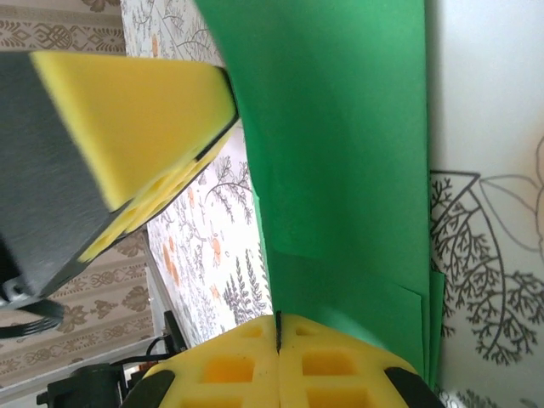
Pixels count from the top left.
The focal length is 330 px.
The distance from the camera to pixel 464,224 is 7 cm.
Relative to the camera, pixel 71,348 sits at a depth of 65 cm.
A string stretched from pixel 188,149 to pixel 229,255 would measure 13 cm.
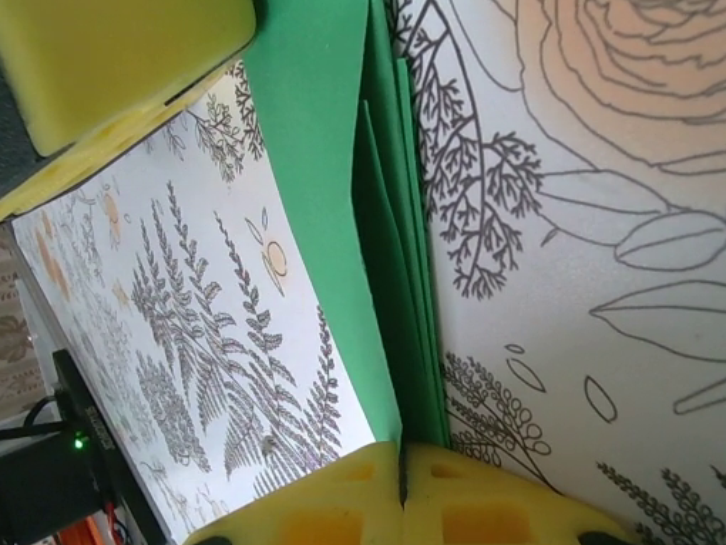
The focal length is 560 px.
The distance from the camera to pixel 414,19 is 7 cm.
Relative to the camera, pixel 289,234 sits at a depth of 11 cm.
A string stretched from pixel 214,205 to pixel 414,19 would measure 8 cm.
